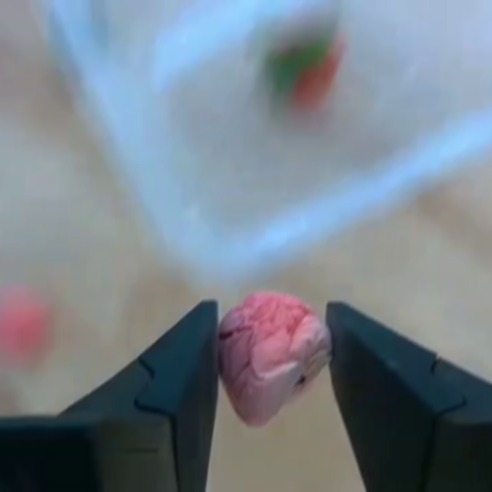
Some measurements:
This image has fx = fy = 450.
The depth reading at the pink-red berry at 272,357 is four inches.
